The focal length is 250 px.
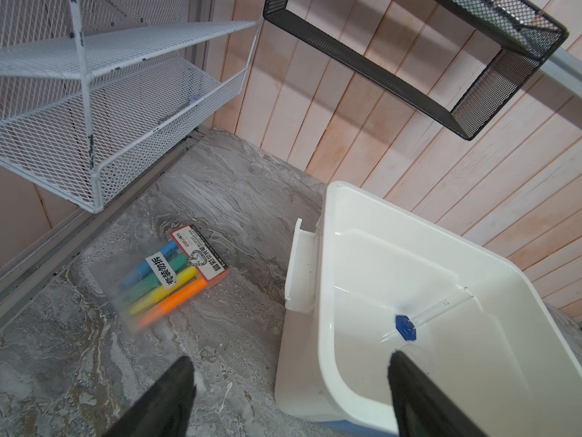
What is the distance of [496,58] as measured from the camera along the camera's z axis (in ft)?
1.239

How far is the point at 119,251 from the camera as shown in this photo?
329 millimetres

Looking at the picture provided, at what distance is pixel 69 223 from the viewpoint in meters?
0.360

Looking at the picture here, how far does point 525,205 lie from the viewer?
559 mm

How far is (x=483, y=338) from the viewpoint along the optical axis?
0.361 meters

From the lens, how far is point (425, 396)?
0.227ft

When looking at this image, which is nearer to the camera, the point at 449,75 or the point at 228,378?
the point at 228,378

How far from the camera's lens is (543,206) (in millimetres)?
552

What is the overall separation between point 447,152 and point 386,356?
1.330 ft

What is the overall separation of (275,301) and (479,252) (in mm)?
303

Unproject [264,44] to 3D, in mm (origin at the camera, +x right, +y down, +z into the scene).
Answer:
(-50, -311, 483)

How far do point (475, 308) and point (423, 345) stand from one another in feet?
0.340

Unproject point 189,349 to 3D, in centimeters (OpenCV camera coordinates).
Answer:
(-12.1, 14.5, 29.0)

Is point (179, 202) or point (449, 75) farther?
point (449, 75)

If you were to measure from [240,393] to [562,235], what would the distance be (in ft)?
2.536

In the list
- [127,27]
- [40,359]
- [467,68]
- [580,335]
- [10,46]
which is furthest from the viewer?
[580,335]

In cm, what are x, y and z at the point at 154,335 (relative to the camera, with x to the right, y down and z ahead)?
(-15.9, 12.7, 28.5)

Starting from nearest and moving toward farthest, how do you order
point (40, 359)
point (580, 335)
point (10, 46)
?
point (10, 46) < point (40, 359) < point (580, 335)

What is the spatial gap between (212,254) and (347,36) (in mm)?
422

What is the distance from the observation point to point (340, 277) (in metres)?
0.413

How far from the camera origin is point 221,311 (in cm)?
33.1

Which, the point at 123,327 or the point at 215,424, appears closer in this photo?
the point at 215,424

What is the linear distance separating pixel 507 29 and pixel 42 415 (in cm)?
60.9
